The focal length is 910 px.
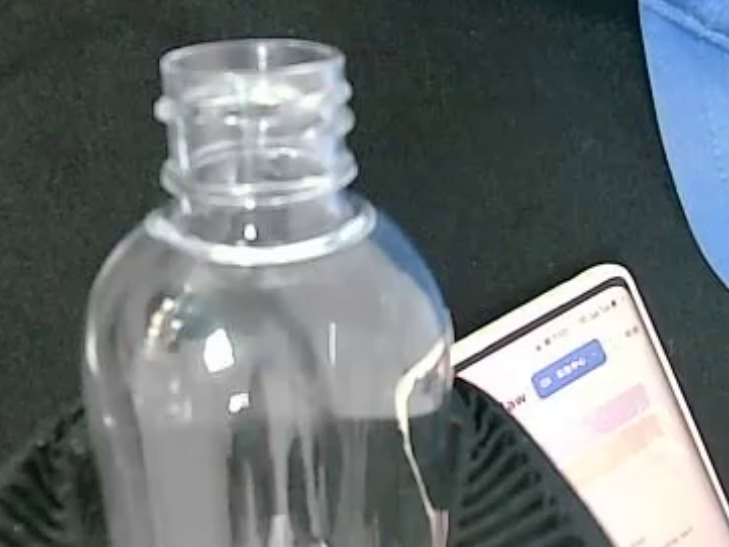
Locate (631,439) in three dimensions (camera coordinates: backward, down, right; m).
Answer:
(-0.255, 0.046, 0.073)

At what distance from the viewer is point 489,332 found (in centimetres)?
24.3

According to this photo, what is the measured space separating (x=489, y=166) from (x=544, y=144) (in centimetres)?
1.8

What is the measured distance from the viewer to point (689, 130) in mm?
264

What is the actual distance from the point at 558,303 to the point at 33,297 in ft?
0.444

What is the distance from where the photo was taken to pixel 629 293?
0.846ft

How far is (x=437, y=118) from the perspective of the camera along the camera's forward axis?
0.243 meters

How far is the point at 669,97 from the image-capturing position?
0.263 m

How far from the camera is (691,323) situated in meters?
0.268

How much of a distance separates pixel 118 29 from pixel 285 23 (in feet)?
0.136

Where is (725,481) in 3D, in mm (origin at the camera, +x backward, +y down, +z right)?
(-269, 60, 104)

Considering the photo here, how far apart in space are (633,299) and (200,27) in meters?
0.137

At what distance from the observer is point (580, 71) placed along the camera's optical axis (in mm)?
258

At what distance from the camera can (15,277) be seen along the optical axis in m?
0.206

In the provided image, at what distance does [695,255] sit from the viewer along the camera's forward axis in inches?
10.61

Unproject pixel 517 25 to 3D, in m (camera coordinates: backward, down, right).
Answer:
(-0.252, -0.067, 0.041)

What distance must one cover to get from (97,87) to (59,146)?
0.017 m

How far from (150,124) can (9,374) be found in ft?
0.220
